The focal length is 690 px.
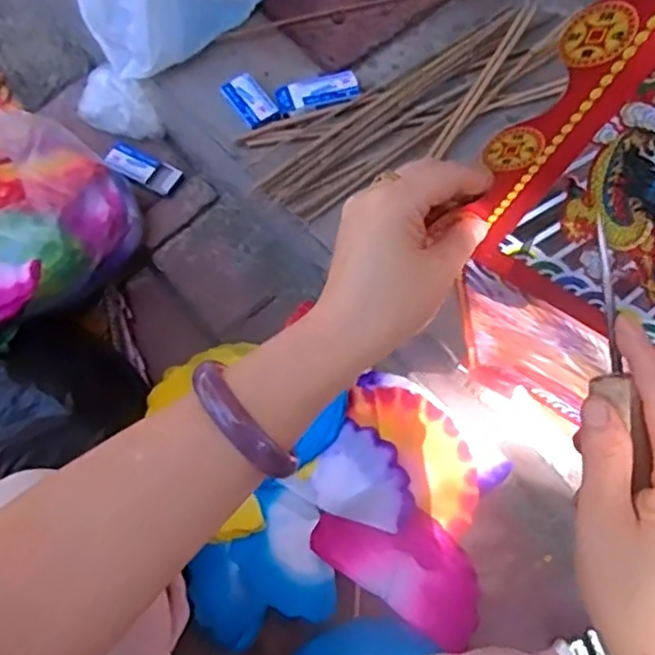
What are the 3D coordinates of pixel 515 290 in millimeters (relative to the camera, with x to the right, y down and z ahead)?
(115, -23, 414)

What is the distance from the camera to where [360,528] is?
2.237 feet

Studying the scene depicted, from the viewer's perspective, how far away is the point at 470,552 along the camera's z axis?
2.243ft

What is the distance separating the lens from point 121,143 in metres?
0.899

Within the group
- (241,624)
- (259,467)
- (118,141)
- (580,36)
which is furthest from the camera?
(118,141)

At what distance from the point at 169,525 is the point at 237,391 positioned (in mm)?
66

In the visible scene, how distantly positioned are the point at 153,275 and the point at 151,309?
47 mm

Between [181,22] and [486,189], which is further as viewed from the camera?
[181,22]

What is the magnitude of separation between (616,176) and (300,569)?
0.504 metres

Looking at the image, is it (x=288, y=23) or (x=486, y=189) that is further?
(x=288, y=23)

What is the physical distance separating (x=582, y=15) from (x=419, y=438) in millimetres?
498

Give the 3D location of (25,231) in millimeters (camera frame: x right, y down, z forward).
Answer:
(-300, -95, 710)

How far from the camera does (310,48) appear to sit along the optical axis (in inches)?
31.76

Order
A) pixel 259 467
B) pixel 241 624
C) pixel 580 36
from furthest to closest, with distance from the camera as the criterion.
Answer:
pixel 241 624, pixel 259 467, pixel 580 36

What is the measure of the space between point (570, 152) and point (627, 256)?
6.7 centimetres

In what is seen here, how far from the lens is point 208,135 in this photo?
2.762 feet

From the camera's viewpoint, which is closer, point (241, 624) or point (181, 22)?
point (241, 624)

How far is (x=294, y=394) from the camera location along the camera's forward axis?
324 mm

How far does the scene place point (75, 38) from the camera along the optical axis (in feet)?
3.228

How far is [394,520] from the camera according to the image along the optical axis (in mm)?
680

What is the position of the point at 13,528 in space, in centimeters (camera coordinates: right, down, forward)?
(-13.3, 8.6, 30.0)

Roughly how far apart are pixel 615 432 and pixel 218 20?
0.717 m

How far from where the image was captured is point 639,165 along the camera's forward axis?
12.32 inches
